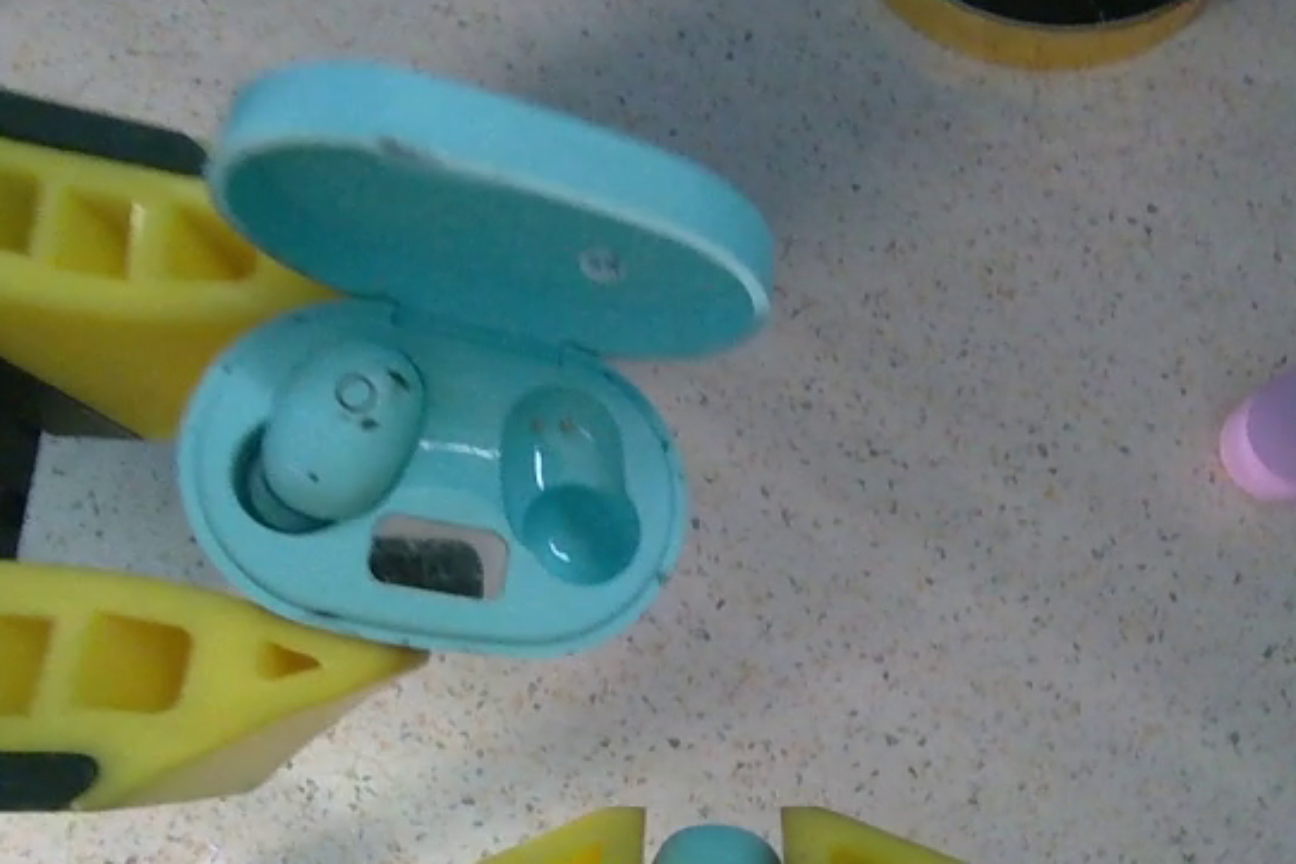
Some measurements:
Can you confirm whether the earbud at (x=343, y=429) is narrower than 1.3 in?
yes
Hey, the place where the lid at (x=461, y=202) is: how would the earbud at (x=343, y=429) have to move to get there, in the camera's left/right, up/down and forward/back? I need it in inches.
0.6 in to the right; 0.8 in up; 0.5 in back
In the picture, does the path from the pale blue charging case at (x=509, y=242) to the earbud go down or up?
down
